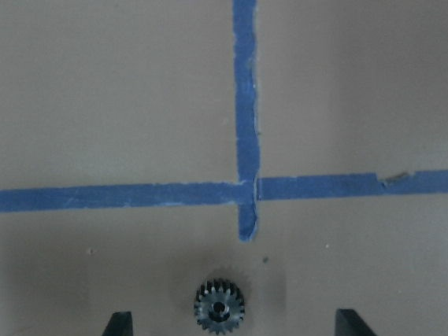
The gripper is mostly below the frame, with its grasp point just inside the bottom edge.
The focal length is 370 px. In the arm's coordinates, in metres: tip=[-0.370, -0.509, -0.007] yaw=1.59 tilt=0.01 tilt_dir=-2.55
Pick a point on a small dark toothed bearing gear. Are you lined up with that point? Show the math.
Small dark toothed bearing gear: pixel (218, 308)
Going straight down, the gripper lands at: (232, 321)
Error right in the picture ~ -0.006 m
Error up in the picture ~ 0.006 m
Picture right, in the arm's axes = (cos(yaw), sin(yaw)) = (cos(1.59), sin(1.59)) = (-0.019, 1.000)
Picture up, in the arm's axes = (-sin(yaw), cos(yaw)) = (-1.000, -0.019)
Move = error right * picture right + error up * picture up = -0.006 * (-0.019, 1.000) + 0.006 * (-1.000, -0.019) = (-0.006, -0.006) m
New position = tip + move = (-0.370, -0.509) + (-0.006, -0.006) = (-0.376, -0.515) m
Distance to move = sqrt((-0.006)**2 + (-0.006)**2) = 0.008 m
Lined up (within 0.02 m)? 0.008 < 0.02, so yes
